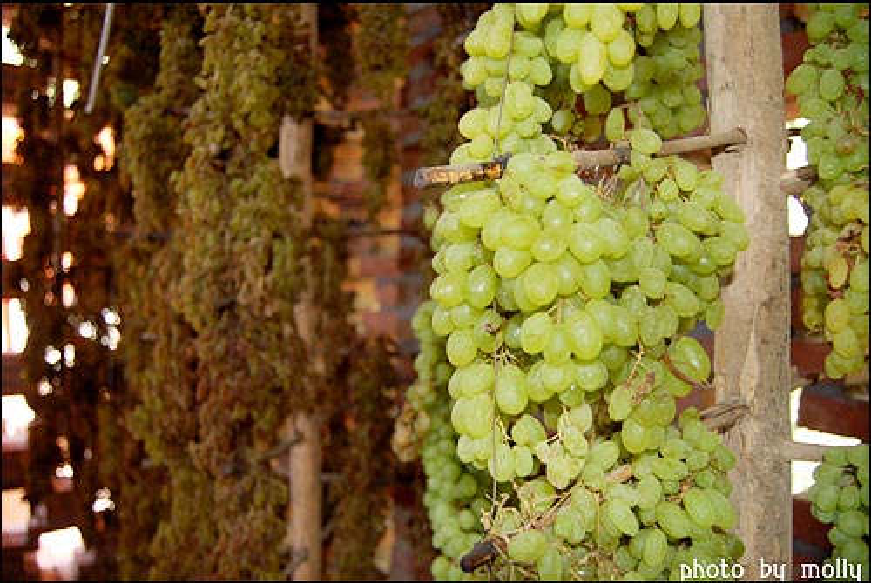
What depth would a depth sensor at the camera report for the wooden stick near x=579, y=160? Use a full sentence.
The wooden stick near x=579, y=160 has a depth from the camera of 0.865m.

